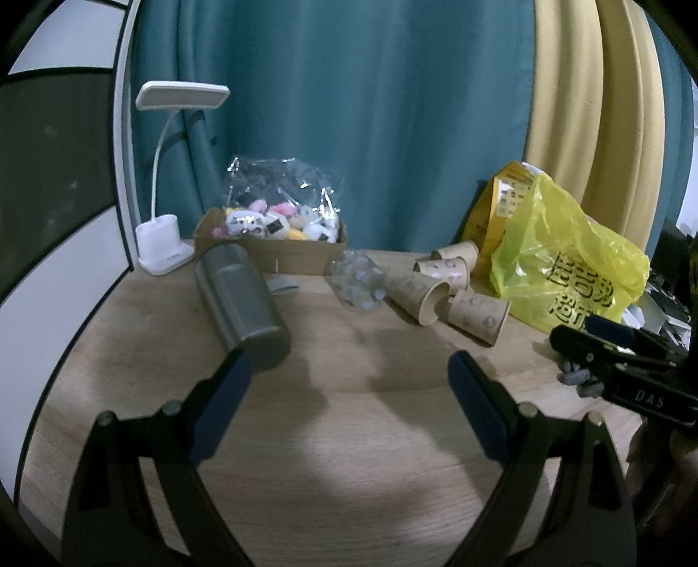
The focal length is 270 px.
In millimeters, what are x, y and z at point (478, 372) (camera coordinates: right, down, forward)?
(51, 34, 91)

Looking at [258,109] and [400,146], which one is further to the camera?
[400,146]

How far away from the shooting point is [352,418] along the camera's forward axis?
0.791 feet

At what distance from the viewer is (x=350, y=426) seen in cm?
23.3

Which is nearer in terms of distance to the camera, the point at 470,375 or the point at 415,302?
the point at 470,375

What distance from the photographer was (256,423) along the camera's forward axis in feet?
0.72

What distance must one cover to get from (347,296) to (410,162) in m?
0.29

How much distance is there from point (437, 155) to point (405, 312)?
30.2 centimetres

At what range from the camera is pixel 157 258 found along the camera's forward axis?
1.285ft

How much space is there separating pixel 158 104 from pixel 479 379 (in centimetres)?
42.5

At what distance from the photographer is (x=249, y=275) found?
286 millimetres

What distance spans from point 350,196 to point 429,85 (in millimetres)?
275

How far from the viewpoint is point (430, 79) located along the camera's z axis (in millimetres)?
367

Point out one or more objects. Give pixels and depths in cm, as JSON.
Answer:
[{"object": "grey steel tumbler", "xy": [242, 305], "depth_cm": 25.1}, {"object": "white desk lamp", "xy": [164, 251], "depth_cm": 40.1}]

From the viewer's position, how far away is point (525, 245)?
378mm

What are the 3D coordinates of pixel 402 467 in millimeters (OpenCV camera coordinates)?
(50, 165, 200)

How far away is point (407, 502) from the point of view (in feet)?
0.55
